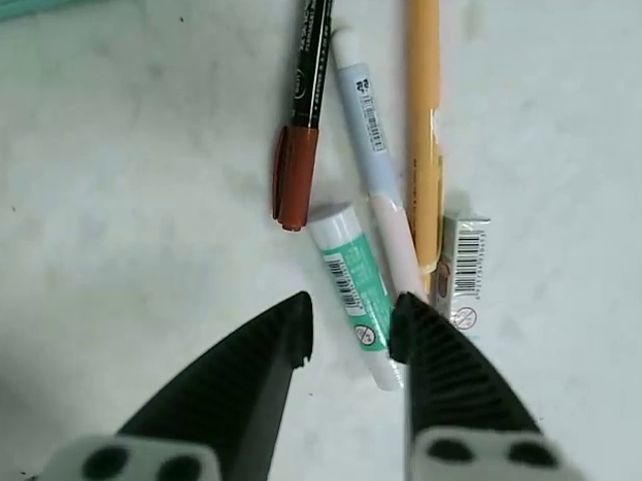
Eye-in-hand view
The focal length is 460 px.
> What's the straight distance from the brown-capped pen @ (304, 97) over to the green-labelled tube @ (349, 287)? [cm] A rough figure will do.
8 centimetres
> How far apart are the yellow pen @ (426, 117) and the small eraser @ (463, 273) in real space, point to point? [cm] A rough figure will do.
7 centimetres
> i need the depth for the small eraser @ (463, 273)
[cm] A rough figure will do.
19 centimetres
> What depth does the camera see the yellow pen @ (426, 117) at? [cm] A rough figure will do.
19 centimetres
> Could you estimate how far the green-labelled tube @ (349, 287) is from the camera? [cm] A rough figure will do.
19 centimetres
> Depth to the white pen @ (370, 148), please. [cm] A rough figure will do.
19 centimetres
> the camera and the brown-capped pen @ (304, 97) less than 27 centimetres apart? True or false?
true
